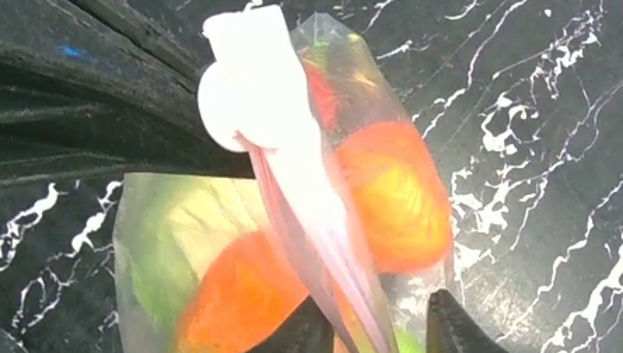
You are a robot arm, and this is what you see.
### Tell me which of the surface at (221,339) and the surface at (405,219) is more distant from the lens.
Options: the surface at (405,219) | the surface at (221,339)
the surface at (405,219)

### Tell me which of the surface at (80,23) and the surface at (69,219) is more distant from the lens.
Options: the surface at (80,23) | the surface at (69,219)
the surface at (69,219)

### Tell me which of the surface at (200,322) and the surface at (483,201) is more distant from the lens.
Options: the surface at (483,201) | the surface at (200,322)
the surface at (483,201)

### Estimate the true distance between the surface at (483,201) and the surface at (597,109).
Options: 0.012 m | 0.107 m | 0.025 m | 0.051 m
0.107 m

